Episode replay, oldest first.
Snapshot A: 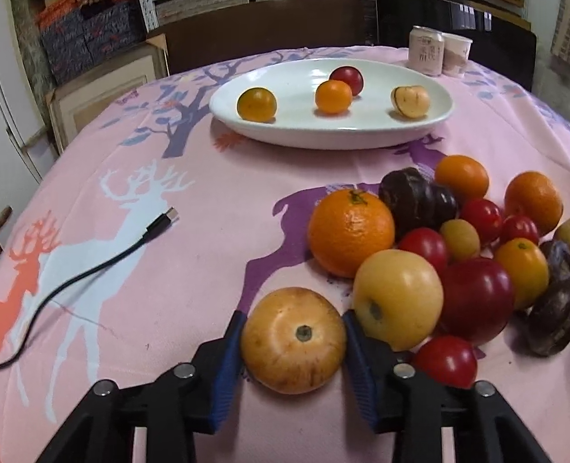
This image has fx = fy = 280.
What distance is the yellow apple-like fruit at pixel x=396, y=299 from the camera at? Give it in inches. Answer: 3.7 inches
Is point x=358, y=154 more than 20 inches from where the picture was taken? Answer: no
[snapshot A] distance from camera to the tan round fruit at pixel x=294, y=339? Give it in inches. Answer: 3.7 inches
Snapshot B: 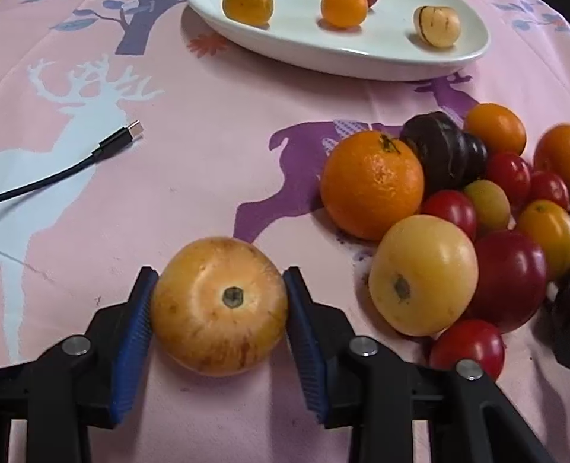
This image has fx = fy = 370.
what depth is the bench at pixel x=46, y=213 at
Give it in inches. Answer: 5.7 inches
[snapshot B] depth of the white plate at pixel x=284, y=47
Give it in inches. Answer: 7.4 inches
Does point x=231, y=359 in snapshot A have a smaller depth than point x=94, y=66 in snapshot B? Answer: yes
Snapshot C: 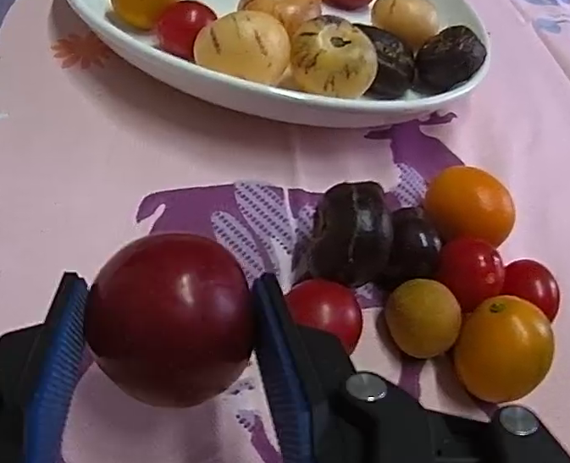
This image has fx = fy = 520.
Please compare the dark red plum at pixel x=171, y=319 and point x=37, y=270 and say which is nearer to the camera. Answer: the dark red plum at pixel x=171, y=319
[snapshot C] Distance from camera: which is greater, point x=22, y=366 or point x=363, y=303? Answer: point x=363, y=303
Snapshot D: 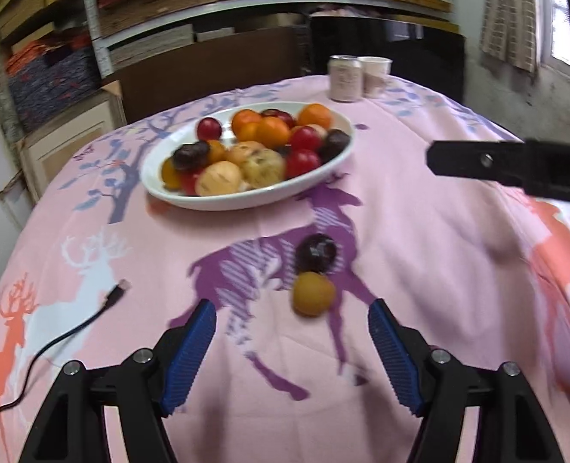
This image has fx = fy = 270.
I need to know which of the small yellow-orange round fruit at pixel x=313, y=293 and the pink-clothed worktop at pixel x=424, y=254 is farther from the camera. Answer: the pink-clothed worktop
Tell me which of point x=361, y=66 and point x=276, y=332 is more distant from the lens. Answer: point x=361, y=66
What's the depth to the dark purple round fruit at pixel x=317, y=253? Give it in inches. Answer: 6.8 inches
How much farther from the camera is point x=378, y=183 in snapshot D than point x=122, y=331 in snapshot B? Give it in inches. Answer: 6.9 inches
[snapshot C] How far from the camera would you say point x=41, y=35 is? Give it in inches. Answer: 9.5 inches
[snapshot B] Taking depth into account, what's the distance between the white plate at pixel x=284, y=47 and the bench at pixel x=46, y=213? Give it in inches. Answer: 6.1 inches
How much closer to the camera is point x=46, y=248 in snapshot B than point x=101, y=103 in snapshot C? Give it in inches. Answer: 3.4 inches
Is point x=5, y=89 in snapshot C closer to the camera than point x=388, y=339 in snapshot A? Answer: no
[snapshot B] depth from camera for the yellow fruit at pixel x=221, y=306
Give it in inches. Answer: 3.9 inches
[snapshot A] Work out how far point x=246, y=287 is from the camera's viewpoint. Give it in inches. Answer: 5.7 inches
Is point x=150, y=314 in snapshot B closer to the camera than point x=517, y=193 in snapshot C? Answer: yes
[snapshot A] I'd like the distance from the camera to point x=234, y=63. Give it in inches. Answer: 19.0 inches
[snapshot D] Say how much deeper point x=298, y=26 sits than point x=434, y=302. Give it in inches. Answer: 30.4 inches
